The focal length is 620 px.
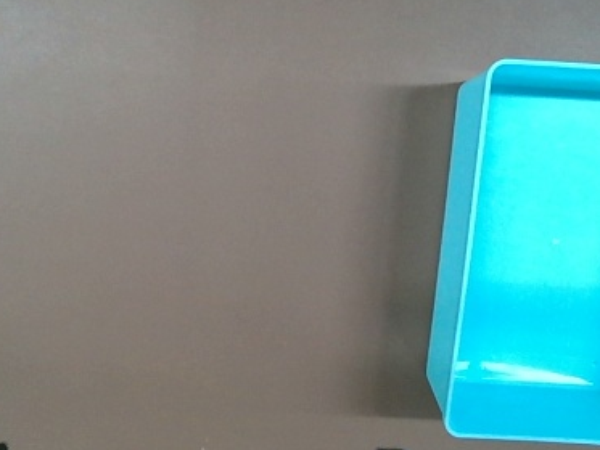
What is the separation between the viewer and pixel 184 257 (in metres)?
0.62

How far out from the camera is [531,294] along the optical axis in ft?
2.14

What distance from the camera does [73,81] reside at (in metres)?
0.58

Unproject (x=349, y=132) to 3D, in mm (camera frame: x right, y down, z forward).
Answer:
(47, -89, 610)

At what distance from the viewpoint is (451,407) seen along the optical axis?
1.989 ft

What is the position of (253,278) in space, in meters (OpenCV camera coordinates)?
(-0.048, 0.054, 0.627)

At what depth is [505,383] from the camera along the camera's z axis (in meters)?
0.67

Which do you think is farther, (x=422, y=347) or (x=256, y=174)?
(x=422, y=347)

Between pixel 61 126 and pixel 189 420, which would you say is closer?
pixel 61 126

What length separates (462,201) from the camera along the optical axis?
570 mm

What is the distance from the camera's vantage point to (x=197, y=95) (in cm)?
59.3

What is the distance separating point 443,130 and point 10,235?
1.444ft

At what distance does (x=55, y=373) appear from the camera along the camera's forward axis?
629 mm

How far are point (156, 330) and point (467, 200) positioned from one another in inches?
12.87

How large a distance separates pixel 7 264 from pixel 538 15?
1.869 ft

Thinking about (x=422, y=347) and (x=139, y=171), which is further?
(x=422, y=347)

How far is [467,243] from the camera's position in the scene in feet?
1.78

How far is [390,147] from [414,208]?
6.5 centimetres

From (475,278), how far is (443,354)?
95 mm

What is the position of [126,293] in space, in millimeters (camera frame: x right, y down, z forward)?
(-177, 70, 620)

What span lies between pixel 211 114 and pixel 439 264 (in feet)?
0.89
